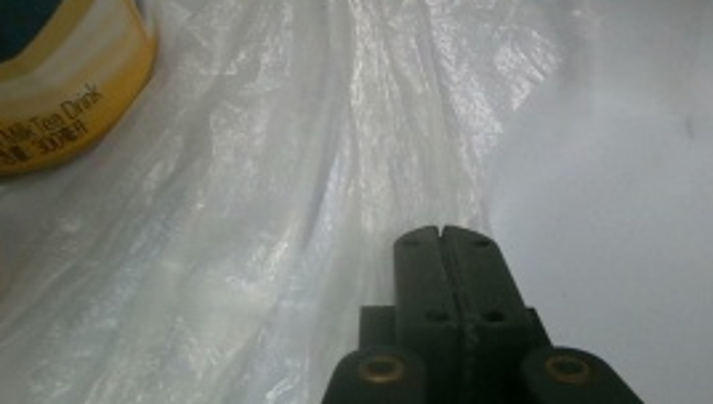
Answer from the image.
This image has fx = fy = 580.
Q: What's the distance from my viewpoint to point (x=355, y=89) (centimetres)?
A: 13.9 cm
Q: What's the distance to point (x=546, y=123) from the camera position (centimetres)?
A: 13.4 cm
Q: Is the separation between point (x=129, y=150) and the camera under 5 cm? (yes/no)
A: No
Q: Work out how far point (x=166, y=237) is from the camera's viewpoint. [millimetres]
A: 120 mm
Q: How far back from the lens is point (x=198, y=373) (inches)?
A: 4.2 in
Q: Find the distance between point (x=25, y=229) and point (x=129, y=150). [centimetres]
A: 2.6 cm
